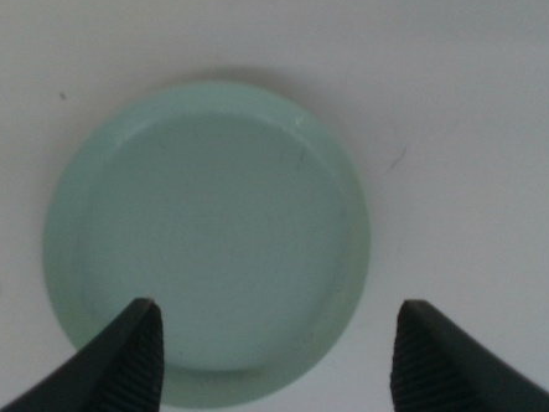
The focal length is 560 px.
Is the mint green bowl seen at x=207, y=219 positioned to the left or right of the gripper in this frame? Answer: left
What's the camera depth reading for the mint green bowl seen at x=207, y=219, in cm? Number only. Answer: 33
